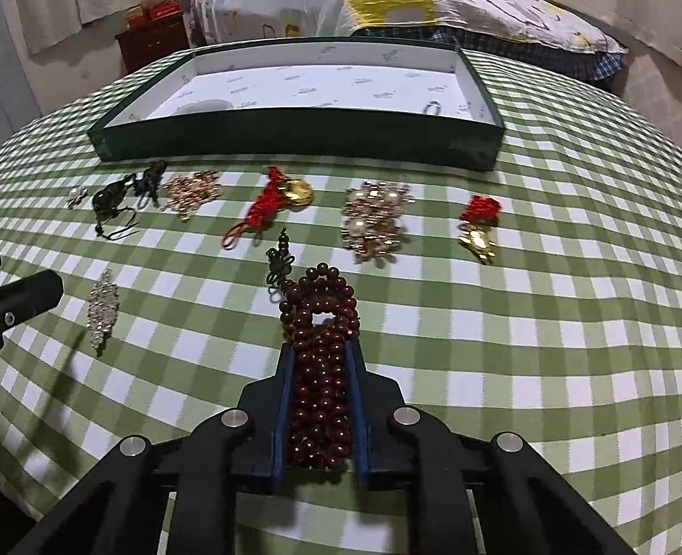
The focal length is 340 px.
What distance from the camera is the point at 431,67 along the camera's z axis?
0.318m

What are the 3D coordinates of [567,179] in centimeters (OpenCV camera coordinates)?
(16.9, -7.1, 20.0)

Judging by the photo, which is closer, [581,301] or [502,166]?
[581,301]

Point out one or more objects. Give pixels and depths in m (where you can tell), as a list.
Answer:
- red-gold charm (479, 226): 0.171 m
- ring (434, 107)
- dark red bead bracelet (322, 307)

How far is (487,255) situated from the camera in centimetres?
15.7

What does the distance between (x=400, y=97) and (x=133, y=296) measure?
0.866 ft

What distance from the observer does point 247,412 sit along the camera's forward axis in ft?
0.273

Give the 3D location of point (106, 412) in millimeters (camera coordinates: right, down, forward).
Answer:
(-101, 60, 112)

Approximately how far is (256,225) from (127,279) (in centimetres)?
7.8

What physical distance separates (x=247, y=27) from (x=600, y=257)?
1220mm

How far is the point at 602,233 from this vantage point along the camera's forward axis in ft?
0.550

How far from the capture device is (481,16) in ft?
1.897

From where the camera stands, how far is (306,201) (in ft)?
0.598

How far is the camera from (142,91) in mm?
267

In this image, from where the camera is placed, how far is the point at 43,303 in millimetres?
106

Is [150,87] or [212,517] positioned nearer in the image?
[212,517]

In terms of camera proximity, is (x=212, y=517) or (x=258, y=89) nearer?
(x=212, y=517)

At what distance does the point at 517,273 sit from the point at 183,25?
231.5 centimetres
